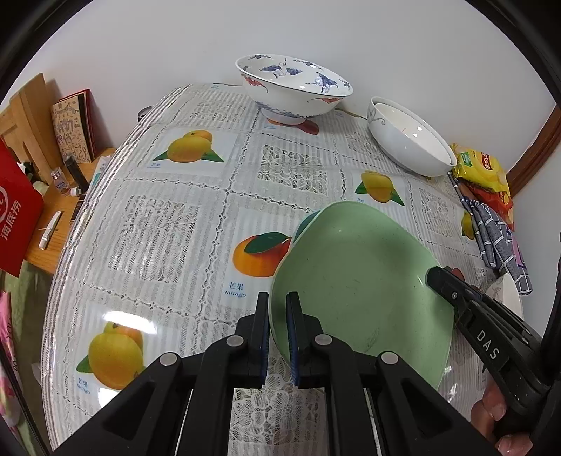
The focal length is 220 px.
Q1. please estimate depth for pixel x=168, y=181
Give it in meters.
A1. Its depth is about 0.205 meters.

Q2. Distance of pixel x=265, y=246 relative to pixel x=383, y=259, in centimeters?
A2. Estimated: 10.4 centimeters.

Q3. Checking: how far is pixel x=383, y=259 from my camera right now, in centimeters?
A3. Close to 16.7 centimeters.

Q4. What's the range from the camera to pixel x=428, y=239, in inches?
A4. The camera is 9.8 inches from pixel x=428, y=239.

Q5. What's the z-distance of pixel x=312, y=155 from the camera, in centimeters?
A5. Approximately 27.1 centimeters.

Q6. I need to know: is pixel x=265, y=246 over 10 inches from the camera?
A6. No

